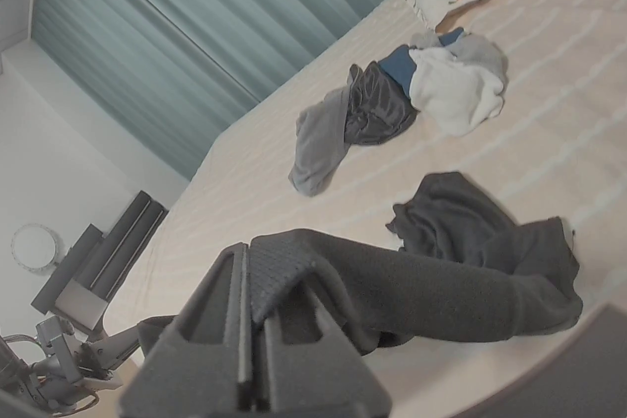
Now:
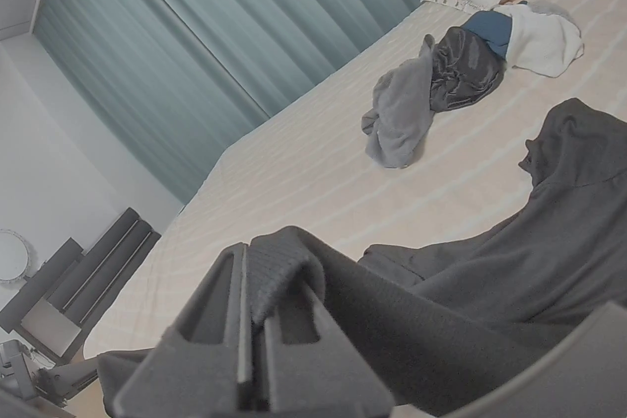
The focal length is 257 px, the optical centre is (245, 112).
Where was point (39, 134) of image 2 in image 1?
[52, 132]
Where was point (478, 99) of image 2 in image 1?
[385, 140]
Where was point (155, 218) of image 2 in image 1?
[165, 198]
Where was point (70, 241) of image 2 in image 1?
[90, 226]
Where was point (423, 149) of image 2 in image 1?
[329, 181]
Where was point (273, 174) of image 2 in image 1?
[239, 175]
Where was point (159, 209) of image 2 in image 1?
[169, 189]
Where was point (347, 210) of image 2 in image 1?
[268, 225]
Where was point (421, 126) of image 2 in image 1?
[332, 160]
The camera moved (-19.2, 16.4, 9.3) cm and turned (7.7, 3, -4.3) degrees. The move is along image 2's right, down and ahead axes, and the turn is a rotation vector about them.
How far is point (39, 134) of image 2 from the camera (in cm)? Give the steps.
In image 1: (52, 132)
Lens distortion: too large to triangulate
Depth ≈ 238.5 cm
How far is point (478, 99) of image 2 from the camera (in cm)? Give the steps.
In image 1: (385, 140)
Lens distortion: too large to triangulate
Depth ≈ 37.5 cm
